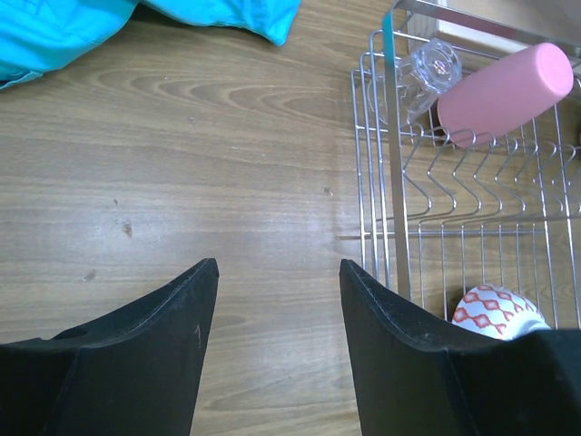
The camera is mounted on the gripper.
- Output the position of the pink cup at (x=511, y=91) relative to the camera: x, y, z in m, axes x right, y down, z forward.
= (0.204, -0.122, 0.328)
